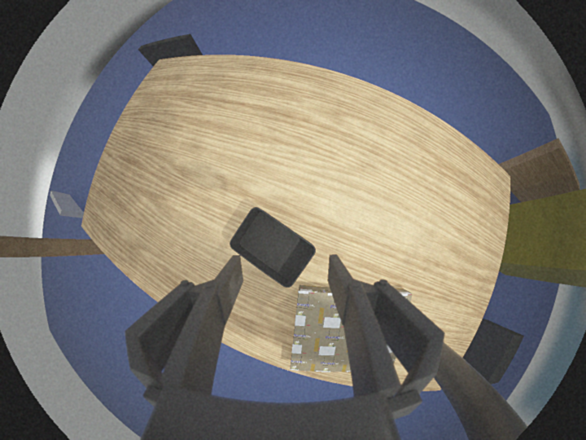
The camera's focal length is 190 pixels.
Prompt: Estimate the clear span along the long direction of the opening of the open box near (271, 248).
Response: 0.139 meters

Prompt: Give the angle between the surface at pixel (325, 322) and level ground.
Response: 0 deg

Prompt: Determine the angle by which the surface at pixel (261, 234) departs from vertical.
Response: 90 deg

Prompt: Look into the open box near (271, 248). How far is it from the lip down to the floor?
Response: 0.055 meters

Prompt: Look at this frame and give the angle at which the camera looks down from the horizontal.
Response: 84 deg

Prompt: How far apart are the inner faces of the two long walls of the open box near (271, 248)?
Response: 0.090 meters

